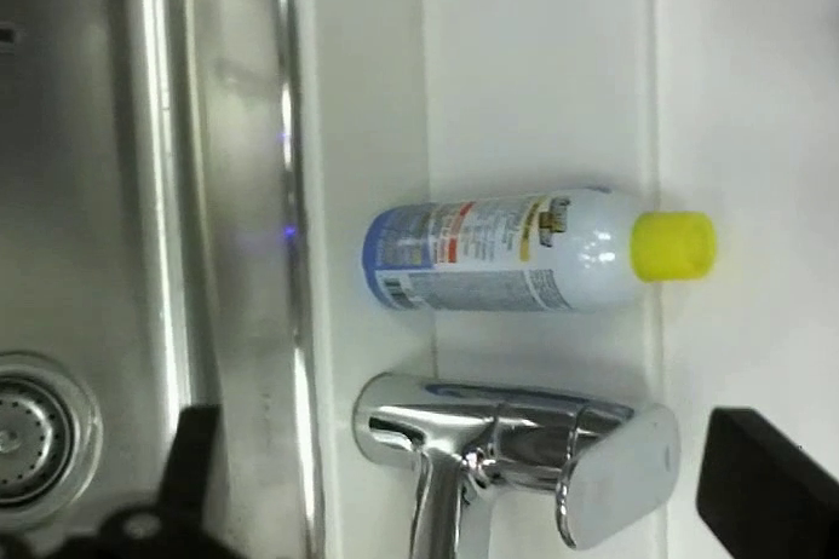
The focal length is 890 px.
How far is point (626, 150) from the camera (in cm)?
48.5
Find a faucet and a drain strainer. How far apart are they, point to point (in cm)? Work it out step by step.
Faucet: at (487, 437), depth ≈ 48.0 cm
Drain strainer: at (13, 428), depth ≈ 58.9 cm
Gap in the image plane ≈ 29.0 cm
Depth gap = 58.9 - 48.0 = 10.9 cm
Distance = sqrt(gap in the image plane^2 + depth gap^2) = sqrt(29.0^2 + 10.9^2) = 31.0 cm
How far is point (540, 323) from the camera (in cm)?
54.4
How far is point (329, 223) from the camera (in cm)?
54.9
